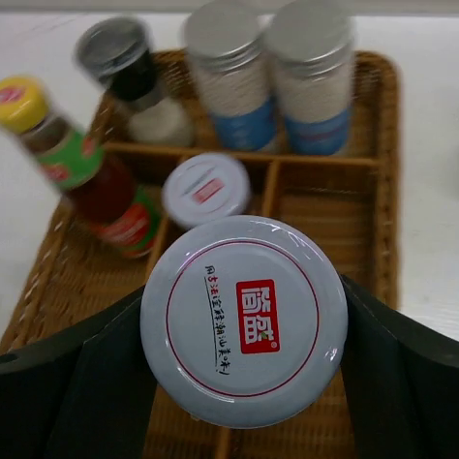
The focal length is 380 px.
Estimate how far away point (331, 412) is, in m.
0.293
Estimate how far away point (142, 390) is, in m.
0.112
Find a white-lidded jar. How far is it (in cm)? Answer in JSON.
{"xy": [221, 31], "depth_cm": 26.1}
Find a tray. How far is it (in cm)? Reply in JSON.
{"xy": [340, 200], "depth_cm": 36.1}
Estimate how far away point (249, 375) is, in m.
0.104
